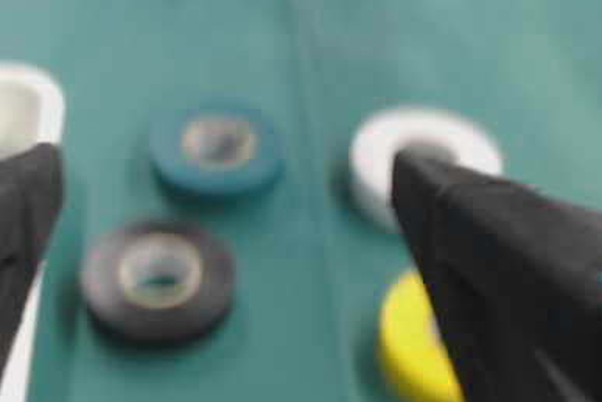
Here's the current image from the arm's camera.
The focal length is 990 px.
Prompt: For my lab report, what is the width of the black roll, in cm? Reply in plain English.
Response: The real width of the black roll is roughly 7.0 cm.

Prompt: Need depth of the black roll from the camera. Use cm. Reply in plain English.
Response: The distance between the lens and the black roll is 45.0 cm.

